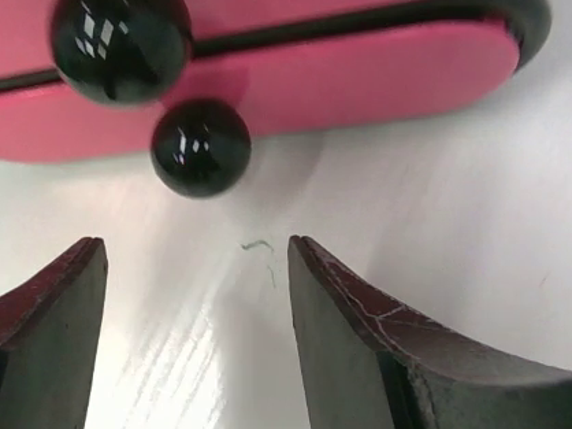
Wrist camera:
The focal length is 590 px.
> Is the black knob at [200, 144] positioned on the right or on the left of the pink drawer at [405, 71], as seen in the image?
left
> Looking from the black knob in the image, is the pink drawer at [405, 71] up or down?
up
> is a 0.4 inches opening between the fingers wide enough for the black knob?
Nope
